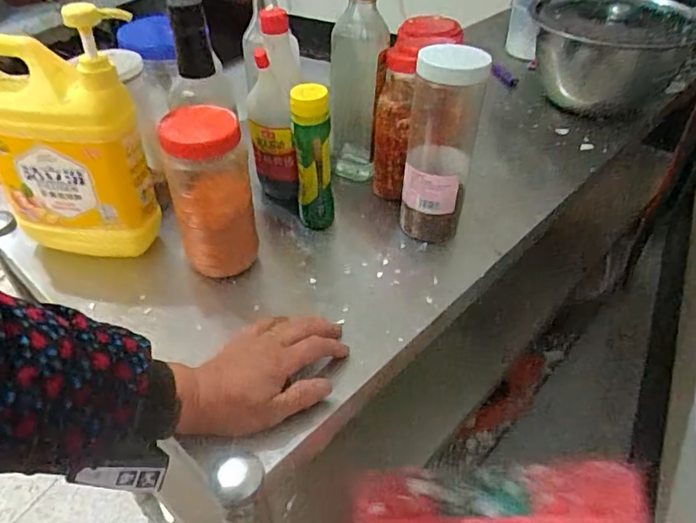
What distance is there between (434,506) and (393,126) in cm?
42.8

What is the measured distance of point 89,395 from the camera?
318 millimetres

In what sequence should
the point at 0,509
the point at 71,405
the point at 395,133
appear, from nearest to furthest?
1. the point at 71,405
2. the point at 395,133
3. the point at 0,509

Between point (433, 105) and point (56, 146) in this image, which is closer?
point (56, 146)

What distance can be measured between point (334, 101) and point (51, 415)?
0.557 metres

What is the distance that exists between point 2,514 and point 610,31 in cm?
146.3

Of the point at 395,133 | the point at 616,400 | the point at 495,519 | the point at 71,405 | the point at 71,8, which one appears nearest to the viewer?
the point at 71,405

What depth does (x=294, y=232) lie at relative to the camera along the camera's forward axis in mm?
628

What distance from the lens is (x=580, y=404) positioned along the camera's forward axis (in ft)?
4.655

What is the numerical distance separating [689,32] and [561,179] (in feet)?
0.952

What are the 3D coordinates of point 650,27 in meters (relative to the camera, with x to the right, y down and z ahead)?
(0.431, -0.334, 0.750)

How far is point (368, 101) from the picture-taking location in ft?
2.380

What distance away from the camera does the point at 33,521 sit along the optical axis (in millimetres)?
1108

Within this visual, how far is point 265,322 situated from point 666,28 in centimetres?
70.1

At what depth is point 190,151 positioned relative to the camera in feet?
1.513

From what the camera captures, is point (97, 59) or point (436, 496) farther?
point (436, 496)

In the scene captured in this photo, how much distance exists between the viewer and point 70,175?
0.508 meters

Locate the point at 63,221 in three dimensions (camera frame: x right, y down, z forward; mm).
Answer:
(-295, -41, 545)

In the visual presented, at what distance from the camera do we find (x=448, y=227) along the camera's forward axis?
593mm

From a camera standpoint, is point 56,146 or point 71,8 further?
point 56,146

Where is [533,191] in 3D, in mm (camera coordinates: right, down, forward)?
(250, -95, 708)

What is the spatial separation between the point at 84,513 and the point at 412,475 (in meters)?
0.846

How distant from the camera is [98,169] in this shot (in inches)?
19.84
